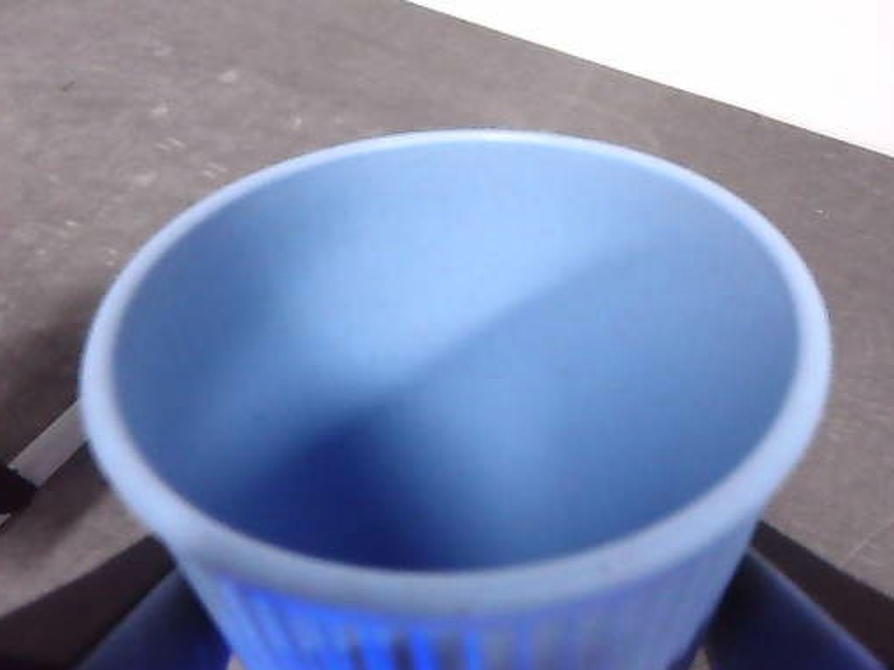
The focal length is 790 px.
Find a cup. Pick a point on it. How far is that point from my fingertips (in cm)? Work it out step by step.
Where the fingertips would meet: pixel (469, 500), depth ~ 13.4 cm
Cup: pixel (458, 404), depth ~ 13.4 cm
Forward = object depth - fingertip depth = 13.4 - 13.4 = 0.0 cm
Right of the fingertips ~ -0.2 cm
Down from the fingertips ~ -1.6 cm
Total distance = sqrt(forward**2 + right**2 + down**2) = sqrt(0.0**2 + (-0.2)**2 + (-1.6)**2) = 1.6 cm
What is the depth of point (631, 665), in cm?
7.3
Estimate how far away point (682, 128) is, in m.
0.690
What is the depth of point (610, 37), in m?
0.715
